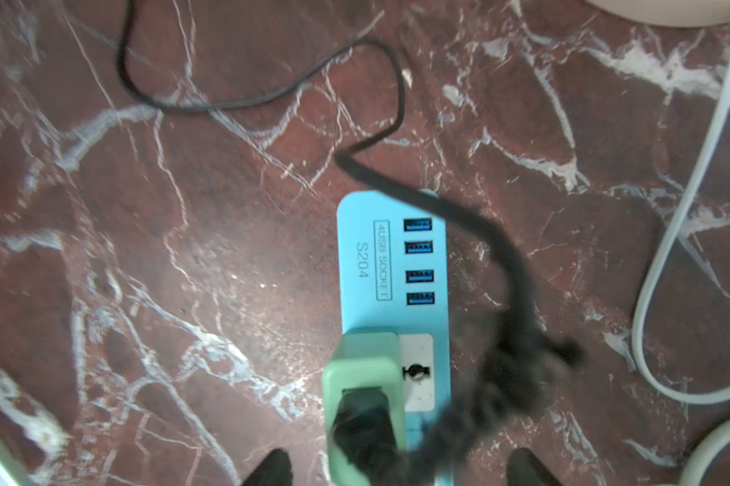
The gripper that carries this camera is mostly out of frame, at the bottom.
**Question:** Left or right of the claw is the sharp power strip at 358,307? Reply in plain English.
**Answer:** Easy: left.

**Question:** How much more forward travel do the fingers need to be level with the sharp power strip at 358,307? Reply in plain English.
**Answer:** 2.5 inches along the approach axis.

